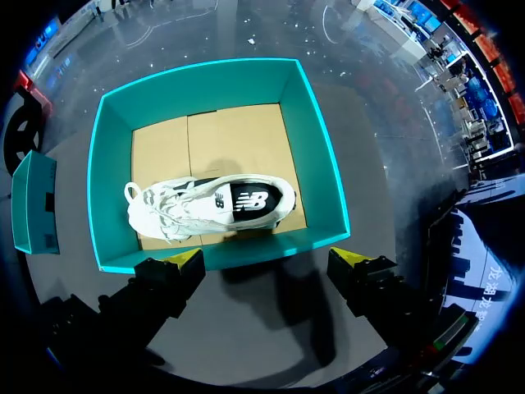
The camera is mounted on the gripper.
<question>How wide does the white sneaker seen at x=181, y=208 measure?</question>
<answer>2.9 in</answer>
